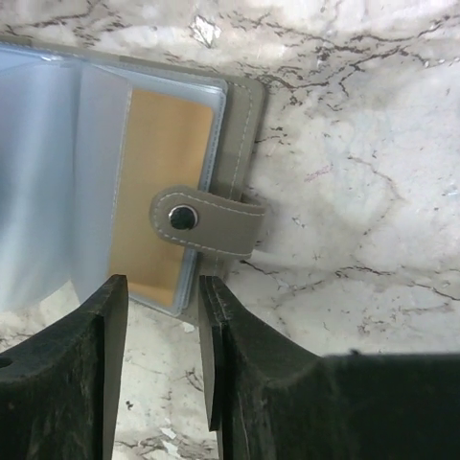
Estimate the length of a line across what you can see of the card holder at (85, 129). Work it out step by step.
Real size ≈ 12.1 cm
Edges: (40, 298), (83, 50)
Size in the image = √((83 − 40)² + (298 − 50)²) = 252 px
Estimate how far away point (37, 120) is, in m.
0.171
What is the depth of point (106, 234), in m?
0.181
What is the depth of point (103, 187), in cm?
17.6
